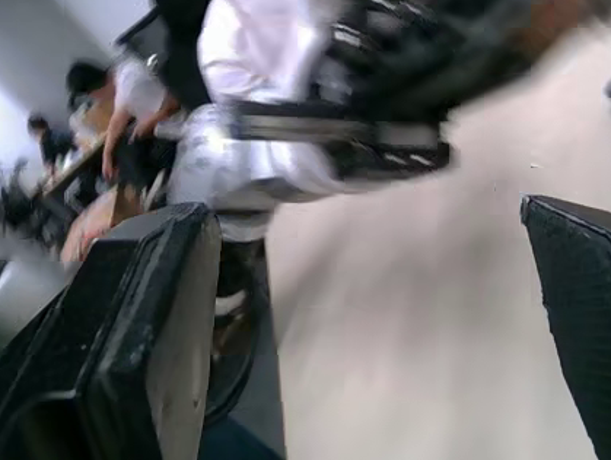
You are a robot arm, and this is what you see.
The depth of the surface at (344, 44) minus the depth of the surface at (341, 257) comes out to -11.8 inches.
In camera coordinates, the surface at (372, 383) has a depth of 13.2 inches.
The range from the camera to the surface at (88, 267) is 2.8 inches.
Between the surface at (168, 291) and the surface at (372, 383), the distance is 11.2 inches.
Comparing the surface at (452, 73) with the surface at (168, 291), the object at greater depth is the surface at (452, 73).
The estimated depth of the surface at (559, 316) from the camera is 3.5 inches.
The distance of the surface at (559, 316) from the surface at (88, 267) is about 2.7 inches.
